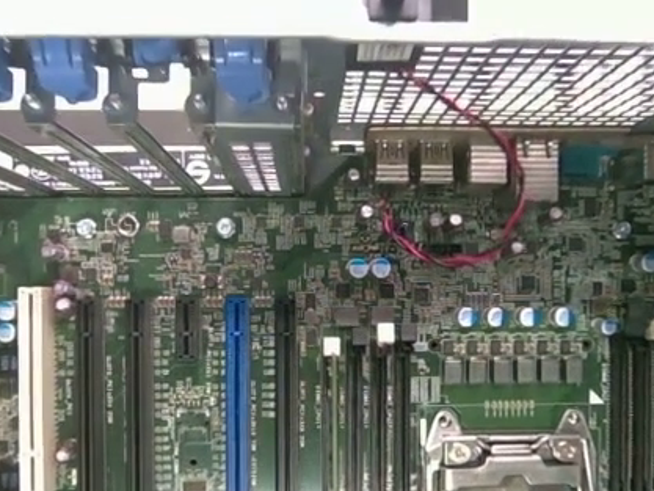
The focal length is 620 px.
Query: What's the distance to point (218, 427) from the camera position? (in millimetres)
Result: around 261 millimetres
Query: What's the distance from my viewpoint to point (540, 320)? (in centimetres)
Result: around 26.9 centimetres
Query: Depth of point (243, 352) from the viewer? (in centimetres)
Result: around 25.8 centimetres
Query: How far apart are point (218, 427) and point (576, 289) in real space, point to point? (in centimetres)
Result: around 16.8 centimetres
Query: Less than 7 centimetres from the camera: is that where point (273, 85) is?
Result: no
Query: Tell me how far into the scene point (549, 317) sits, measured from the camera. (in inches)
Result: around 10.6 inches
